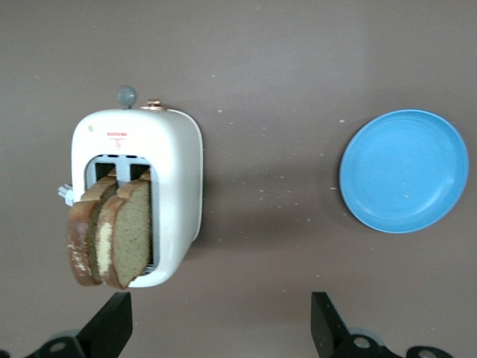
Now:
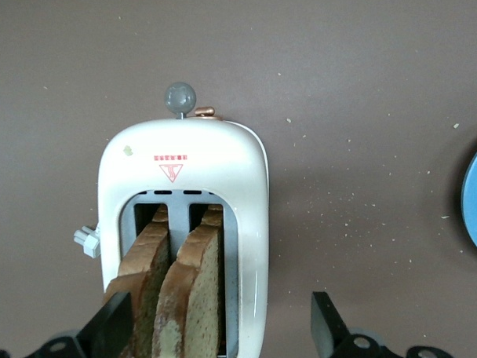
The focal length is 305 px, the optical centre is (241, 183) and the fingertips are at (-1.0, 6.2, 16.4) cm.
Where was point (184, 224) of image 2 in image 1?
[127, 176]
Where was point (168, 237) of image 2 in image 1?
[116, 184]
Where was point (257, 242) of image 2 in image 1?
[172, 190]
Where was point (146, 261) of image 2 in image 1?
[97, 195]
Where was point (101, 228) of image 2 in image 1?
[73, 177]
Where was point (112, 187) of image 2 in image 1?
[81, 151]
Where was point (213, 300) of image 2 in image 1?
[143, 225]
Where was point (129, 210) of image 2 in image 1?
[92, 167]
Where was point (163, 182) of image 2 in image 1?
[113, 149]
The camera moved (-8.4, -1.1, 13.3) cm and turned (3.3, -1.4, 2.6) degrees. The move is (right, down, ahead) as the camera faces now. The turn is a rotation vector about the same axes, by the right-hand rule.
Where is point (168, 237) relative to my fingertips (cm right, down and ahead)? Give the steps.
Match in image 1: (116, 184)
Lens distortion: small
With the camera's turn undone = (116, 184) rotated by (-3.3, 1.4, -2.6) degrees = (125, 207)
Disparity in x = 125 - 168 = -43 px
Pixels from centre = 125 - 241 = -116 px
Depth = (focal length * move right - pixels from centre * move ahead) / disparity = (305 * (-8.4) - (-116) * 13.3) / (-43) = (-2562 - (-1542.8)) / (-43) = -1019.2 / (-43) = 23.7 cm
Right of the camera = (x - centre x) * depth / focal length = (168 - 241) * 23.7 / 305 = -5.7 cm
Down from the camera = (y - centre y) * depth / focal length = (237 - 183) * 23.7 / 305 = 4.2 cm
Offset = (right, down, depth) - fingertips = (-5.7, 4.2, 23.7) - (-1.0, 6.2, 16.4) = (-4.7, -2.0, 7.3) cm
Between the fingers? no
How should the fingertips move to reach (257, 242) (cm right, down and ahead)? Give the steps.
Match in image 1: (172, 190)
Lens distortion: small
With the camera's turn undone = (172, 190) rotated by (-3.3, 1.4, -2.6) degrees = (180, 210)
Disparity in x = 180 - 257 = -77 px
Pixels from centre = 180 - 241 = -61 px
Depth = (focal length * move right - pixels from centre * move ahead) / disparity = (305 * (-8.4) - (-61) * 13.3) / (-77) = (-2562 - (-811.3)) / (-77) = -1750.7 / (-77) = 22.7 cm
Right of the camera = (x - centre x) * depth / focal length = (257 - 241) * 22.7 / 305 = 1.2 cm
Down from the camera = (y - centre y) * depth / focal length = (242 - 183) * 22.7 / 305 = 4.4 cm
Offset = (right, down, depth) - fingertips = (1.2, 4.4, 22.7) - (-1.0, 6.2, 16.4) = (2.2, -1.8, 6.3) cm
Between the fingers? no
